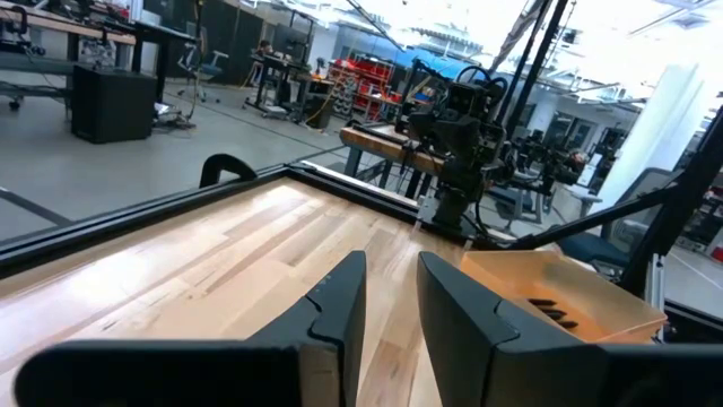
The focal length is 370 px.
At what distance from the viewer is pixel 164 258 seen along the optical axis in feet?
1.357

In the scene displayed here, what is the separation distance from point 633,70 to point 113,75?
5.559 meters

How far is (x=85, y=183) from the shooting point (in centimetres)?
245.0

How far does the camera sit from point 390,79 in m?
5.306

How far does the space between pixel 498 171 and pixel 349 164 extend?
1235mm

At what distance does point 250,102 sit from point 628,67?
5345 mm

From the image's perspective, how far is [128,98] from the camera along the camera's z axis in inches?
127.79

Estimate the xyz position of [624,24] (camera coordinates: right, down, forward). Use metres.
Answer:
(3.059, -2.144, 4.254)

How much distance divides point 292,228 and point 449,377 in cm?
52.7

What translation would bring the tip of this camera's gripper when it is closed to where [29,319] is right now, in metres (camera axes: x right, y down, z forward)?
(-0.276, 0.071, 0.179)

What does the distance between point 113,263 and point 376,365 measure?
0.290 m

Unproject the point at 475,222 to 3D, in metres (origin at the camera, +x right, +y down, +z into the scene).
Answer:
(0.243, 0.034, 0.801)

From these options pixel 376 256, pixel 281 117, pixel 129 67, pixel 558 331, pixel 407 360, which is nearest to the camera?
pixel 558 331

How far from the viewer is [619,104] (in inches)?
178.78

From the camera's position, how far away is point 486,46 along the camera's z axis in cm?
483.9

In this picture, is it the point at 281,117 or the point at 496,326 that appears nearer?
the point at 496,326

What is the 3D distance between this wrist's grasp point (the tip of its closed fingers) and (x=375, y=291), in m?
0.384

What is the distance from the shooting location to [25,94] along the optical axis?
309.5cm

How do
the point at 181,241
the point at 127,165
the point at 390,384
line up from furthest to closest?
1. the point at 127,165
2. the point at 181,241
3. the point at 390,384

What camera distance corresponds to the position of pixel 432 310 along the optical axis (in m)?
0.087

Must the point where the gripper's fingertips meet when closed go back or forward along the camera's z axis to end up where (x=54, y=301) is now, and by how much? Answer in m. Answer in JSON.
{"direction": "forward", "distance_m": 0.202}

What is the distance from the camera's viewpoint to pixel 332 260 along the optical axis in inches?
20.86

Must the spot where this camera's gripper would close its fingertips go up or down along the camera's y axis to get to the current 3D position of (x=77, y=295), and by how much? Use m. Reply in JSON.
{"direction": "down", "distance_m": 0.061}

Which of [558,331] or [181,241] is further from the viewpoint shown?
[181,241]

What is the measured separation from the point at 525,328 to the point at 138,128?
4.090 meters

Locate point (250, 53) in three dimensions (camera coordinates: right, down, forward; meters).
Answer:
(-1.824, -2.446, 5.824)

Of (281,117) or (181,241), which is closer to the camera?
(181,241)
